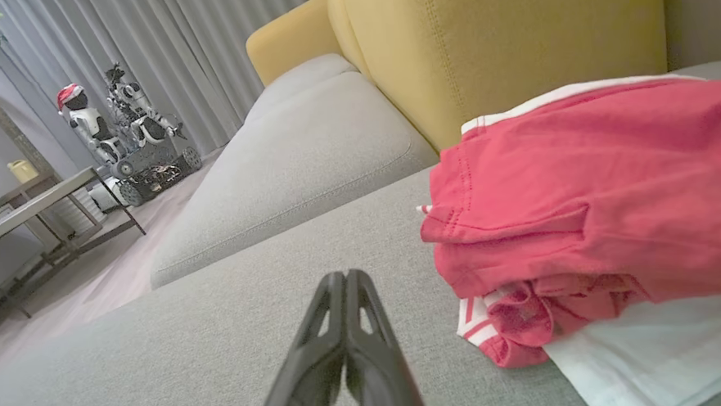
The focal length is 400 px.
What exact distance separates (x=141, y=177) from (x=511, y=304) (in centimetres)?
358.7

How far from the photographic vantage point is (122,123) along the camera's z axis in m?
3.358

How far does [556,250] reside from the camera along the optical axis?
0.542ft

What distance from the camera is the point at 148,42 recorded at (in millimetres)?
3507

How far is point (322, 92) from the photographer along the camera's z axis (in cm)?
134.9

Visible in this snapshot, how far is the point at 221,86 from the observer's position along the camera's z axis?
371.7 centimetres

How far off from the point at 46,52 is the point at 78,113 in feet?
1.953

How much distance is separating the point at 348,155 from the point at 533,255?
0.546 metres

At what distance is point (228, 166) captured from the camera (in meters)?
0.992

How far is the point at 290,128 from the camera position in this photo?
1032 mm

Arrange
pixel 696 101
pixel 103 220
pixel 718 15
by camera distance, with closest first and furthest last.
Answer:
pixel 696 101
pixel 718 15
pixel 103 220

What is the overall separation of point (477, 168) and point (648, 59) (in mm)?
489

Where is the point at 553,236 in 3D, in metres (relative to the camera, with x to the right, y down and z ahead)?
(0.080, 0.014, 0.171)

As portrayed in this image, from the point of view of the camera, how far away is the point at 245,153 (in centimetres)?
100.7

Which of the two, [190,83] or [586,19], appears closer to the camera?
[586,19]

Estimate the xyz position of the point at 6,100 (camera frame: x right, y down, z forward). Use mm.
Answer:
(-2899, -854, 3220)

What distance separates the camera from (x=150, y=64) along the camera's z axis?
3545 millimetres

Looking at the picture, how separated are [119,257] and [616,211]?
8.150 feet

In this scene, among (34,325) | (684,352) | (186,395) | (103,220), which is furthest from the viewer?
(103,220)

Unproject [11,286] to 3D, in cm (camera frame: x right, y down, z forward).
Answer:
(-211.3, 49.1, 225.8)

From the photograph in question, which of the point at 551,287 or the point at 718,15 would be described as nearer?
the point at 551,287

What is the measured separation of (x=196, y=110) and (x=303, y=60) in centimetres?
143.5
